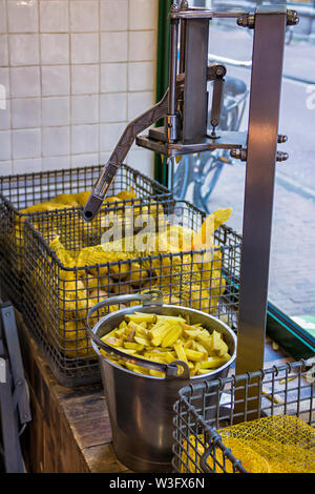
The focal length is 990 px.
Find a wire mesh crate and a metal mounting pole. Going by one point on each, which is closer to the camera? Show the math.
Wire mesh crate: at (118, 270), depth ≈ 242.2 cm
Metal mounting pole: at (258, 185), depth ≈ 185.4 cm
Comparison: 185.4 < 242.2
Answer: metal mounting pole
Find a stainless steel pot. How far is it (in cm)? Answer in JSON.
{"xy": [146, 391], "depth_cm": 197.7}
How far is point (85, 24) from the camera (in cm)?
294.5
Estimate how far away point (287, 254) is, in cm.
267.6
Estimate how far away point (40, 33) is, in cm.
289.4
